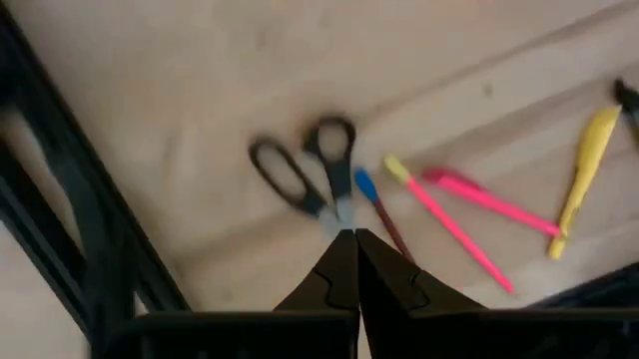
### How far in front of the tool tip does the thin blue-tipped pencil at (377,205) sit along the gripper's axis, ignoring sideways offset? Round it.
approx. 14 cm

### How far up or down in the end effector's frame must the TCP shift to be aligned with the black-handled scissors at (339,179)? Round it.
down 3 cm

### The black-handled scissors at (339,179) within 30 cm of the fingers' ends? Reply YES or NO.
YES

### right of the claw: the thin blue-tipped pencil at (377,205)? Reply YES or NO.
YES

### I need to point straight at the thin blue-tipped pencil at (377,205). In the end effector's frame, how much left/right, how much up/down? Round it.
right 3 cm and down 5 cm

